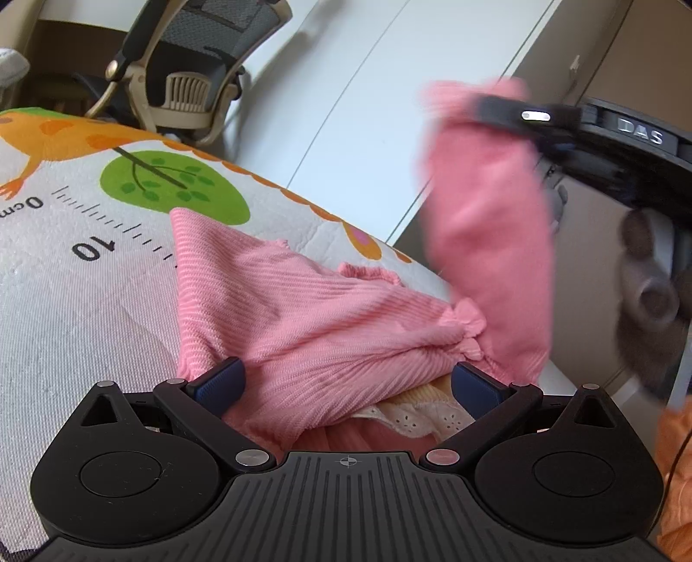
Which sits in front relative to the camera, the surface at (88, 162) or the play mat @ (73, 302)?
the play mat @ (73, 302)
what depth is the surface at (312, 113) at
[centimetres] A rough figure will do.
about 87 centimetres
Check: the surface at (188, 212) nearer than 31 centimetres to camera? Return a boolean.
true
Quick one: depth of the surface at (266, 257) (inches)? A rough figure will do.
about 7 inches
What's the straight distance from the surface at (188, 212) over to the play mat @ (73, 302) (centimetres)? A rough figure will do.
about 8 centimetres
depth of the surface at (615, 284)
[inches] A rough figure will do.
about 33 inches
